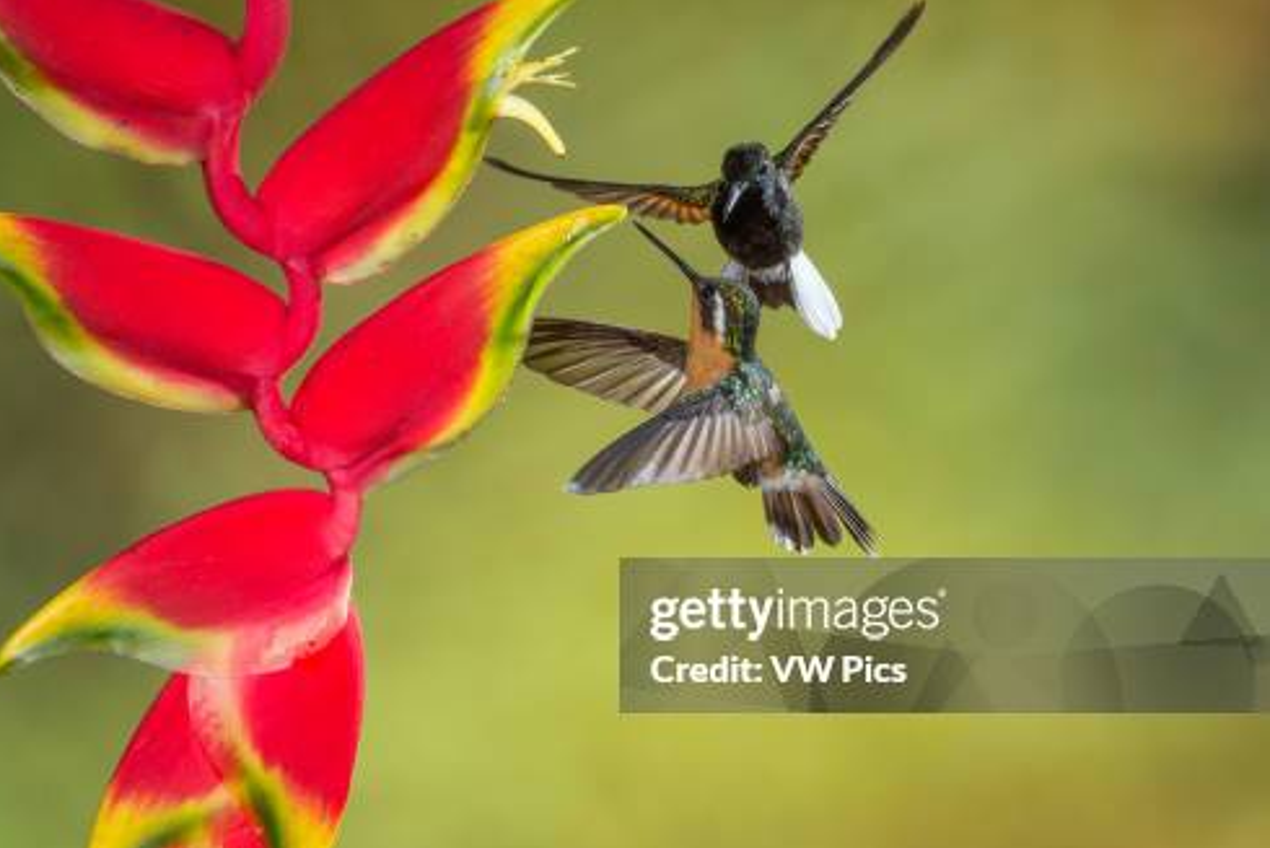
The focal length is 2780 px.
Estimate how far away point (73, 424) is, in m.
0.637
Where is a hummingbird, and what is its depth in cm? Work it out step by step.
Location: (752, 203)
Edges: (488, 162), (918, 16)
Span in pixels = √((918 - 488)² + (162 - 16)²) = 454 px
Actual span ≈ 10.3 cm
Depth = focal length · actual span / span in pixels = 2780 · 10.3 / 454 = 63.1 cm
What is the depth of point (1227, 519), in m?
0.654
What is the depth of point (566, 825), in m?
0.644
